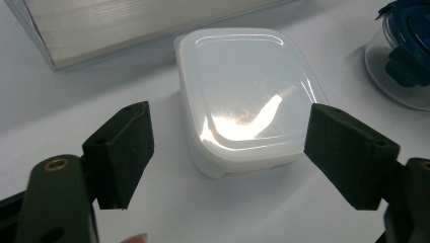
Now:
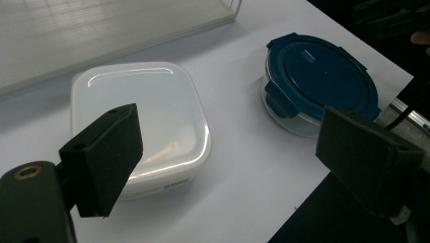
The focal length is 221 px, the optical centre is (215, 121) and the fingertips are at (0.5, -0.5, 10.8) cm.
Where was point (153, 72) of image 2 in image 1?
[256, 39]
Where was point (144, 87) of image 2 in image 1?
[250, 54]
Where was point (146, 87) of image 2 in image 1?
[252, 54]
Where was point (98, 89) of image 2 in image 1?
[206, 53]
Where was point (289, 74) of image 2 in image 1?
[418, 37]
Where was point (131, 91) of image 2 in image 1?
[238, 58]
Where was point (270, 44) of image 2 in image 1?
[385, 8]
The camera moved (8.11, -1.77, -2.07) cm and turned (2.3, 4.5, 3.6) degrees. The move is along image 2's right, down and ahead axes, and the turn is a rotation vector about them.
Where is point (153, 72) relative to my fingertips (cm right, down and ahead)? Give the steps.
Match in image 1: (256, 39)
Lens distortion: small
Without the rotation = (256, 39) rotated by (-2.3, -4.5, -3.6) degrees = (233, 48)
Shift in x = 233 − 153 = 80 px
Pixels from centre = 233 − 215 = 18 px
Depth = (focal length × move right − pixels from centre × move ahead) ÷ shift = (221 × 8.11 − 18 × (-2.07)) ÷ 80 = (1792.31 − (-37.26)) ÷ 80 = 1829.57 ÷ 80 = 22.9 cm
Right of the camera = (x − centre x) × depth ÷ focal length = (153 − 215) × 22.9 ÷ 221 = -6.4 cm
Down from the camera = (y − centre y) × depth ÷ focal length = (72 − 121) × 22.9 ÷ 221 = -5.1 cm
Offset = (right, down, depth) − fingertips = (-6.4, -5.1, 22.9) − (0.5, -0.5, 10.8) = (-6.9, -4.6, 12.1) cm
If I closed now, would that point be between the fingertips? no
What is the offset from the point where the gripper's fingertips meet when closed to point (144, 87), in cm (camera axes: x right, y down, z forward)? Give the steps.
Match in image 1: (250, 54)
Lens distortion: small
Without the rotation = (250, 54) rotated by (-2.3, -4.5, -3.6) degrees = (228, 63)
Shift in x = 228 − 144 = 84 px
Pixels from centre = 228 − 215 = 13 px
Depth = (focal length × move right − pixels from centre × move ahead) ÷ shift = (221 × 8.11 − 13 × (-2.07)) ÷ 84 = (1792.31 − (-26.91)) ÷ 84 = 1819.22 ÷ 84 = 21.7 cm
Right of the camera = (x − centre x) × depth ÷ focal length = (144 − 215) × 21.7 ÷ 221 = -7.0 cm
Down from the camera = (y − centre y) × depth ÷ focal length = (87 − 121) × 21.7 ÷ 221 = -3.3 cm
Offset = (right, down, depth) − fingertips = (-7.0, -3.3, 21.7) − (0.5, -0.5, 10.8) = (-7.5, -2.8, 10.9) cm
If I closed now, would that point be between the fingertips? no
